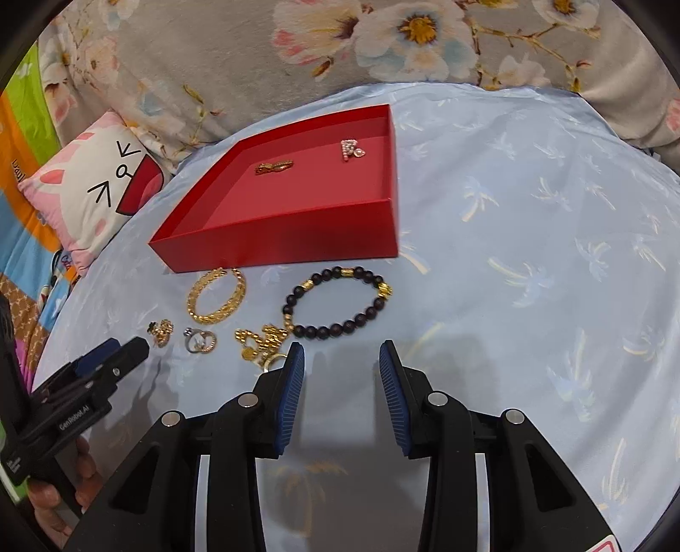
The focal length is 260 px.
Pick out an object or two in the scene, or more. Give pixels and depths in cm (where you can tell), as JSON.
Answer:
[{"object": "red tray", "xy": [297, 240], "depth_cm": 18.5}, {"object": "black bead bracelet", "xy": [337, 301]}, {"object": "gold bangle", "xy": [216, 295]}, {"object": "pink cat-face pillow", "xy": [102, 187]}]

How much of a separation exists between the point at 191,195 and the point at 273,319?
21.4cm

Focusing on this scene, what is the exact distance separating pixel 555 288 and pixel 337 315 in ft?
0.49

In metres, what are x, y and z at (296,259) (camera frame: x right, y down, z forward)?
(-0.035, -0.020, 0.203)

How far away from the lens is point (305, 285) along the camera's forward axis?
185 millimetres

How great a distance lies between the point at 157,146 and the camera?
0.52 m

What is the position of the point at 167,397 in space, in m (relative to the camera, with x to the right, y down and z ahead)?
(-0.134, 0.086, 0.157)

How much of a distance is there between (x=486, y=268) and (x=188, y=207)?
1.035 feet

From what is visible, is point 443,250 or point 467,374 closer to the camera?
point 467,374

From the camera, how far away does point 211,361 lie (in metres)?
0.17

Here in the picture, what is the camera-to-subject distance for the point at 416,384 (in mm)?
89

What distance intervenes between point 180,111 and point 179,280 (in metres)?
0.50

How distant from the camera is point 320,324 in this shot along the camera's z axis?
0.17m

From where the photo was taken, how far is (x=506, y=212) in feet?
0.61

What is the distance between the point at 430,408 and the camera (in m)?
0.07

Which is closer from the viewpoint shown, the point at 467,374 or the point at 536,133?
the point at 467,374

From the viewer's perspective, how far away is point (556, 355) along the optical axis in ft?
0.36

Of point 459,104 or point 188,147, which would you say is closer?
point 459,104
